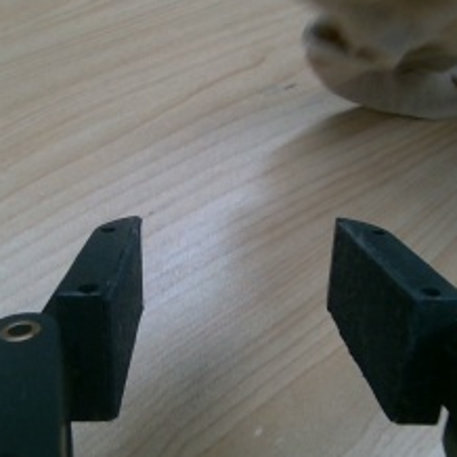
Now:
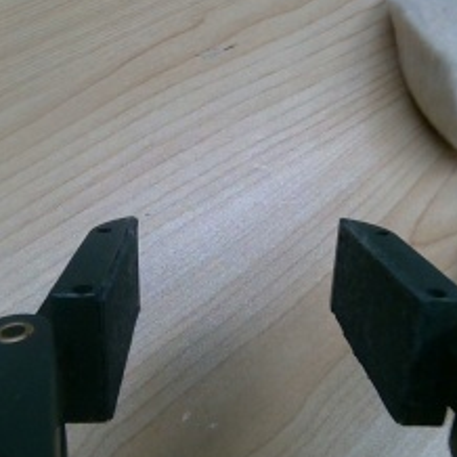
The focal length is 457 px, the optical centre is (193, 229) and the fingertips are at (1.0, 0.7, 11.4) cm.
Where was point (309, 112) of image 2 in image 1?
[365, 153]
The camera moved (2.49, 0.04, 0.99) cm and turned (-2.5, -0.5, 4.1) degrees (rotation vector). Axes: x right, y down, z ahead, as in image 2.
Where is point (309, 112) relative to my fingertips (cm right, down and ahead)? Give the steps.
In image 1: (365, 153)
Lens distortion: small
Without the rotation = (365, 153) rotated by (2.5, 0.5, -4.1) degrees = (364, 120)
Shift in x = 364 − 309 = 55 px
Pixels from centre = 364 − 193 = 171 px
Depth = (focal length × move right − pixels from centre × move ahead) / shift = (457 × 2.49 − 171 × 0.99) / 55 = (1137.93 − 169.29) / 55 = 968.64 / 55 = 17.6 cm
Right of the camera = (x − centre x) × depth / focal length = (309 − 193) × 17.6 / 457 = 4.5 cm
Down from the camera = (y − centre y) × depth / focal length = (112 − 229) × 17.6 / 457 = -4.5 cm
From the fingertips = (right, down, depth) − fingertips = (4.5, -4.5, 17.6) − (1.0, 0.7, 11.4) = (3.5, -5.2, 6.2) cm
Would closing now pinch that exact spot? no
